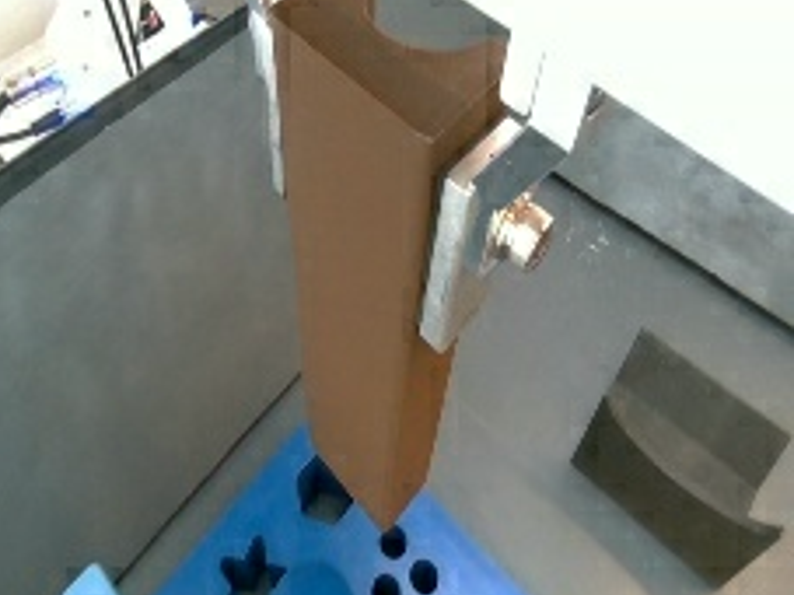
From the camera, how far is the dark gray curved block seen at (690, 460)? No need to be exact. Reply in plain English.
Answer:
The dark gray curved block seen at (690, 460) sits 17 inches from the camera.
